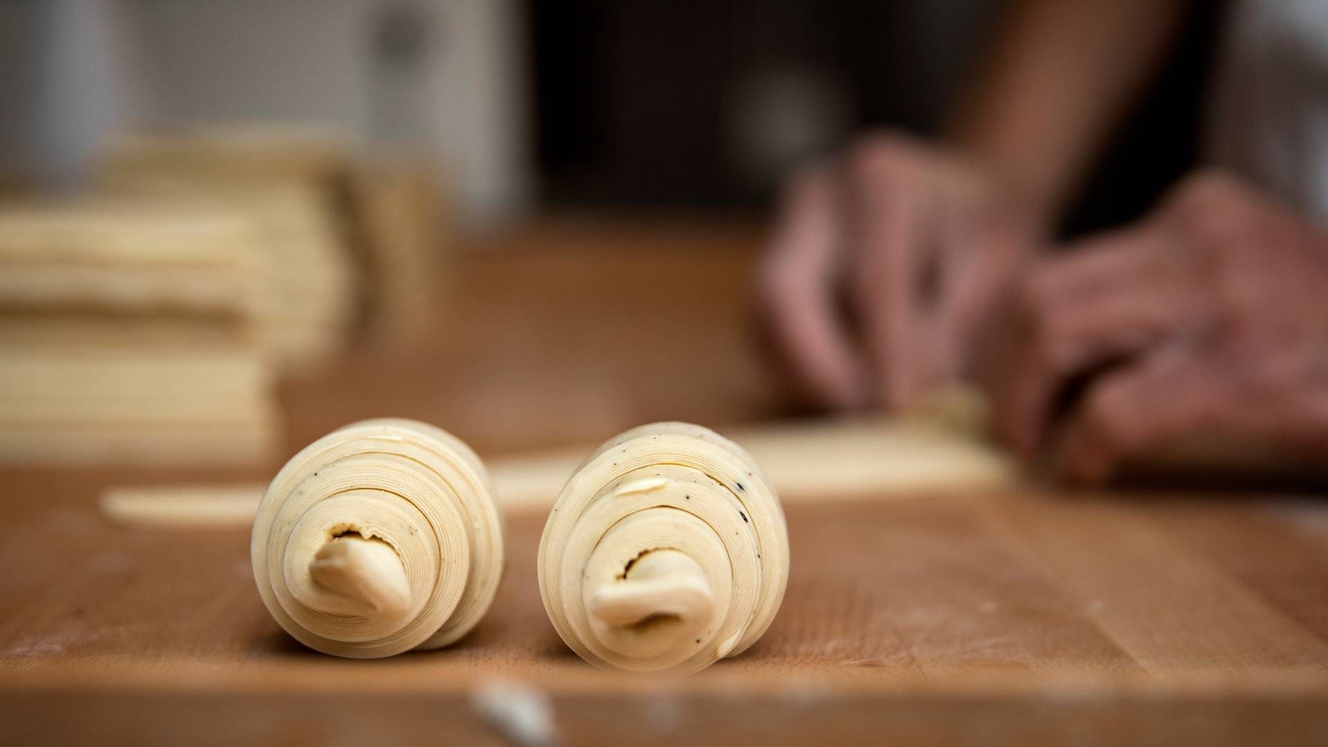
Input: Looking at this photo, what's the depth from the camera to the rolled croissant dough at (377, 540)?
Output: 14.6 inches
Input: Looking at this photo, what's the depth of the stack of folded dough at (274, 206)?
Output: 29.1 inches
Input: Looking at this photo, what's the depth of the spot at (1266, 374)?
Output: 18.7 inches
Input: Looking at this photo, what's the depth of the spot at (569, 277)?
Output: 39.7 inches
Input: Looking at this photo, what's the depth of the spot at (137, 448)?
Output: 21.1 inches
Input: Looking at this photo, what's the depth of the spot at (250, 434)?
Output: 21.3 inches
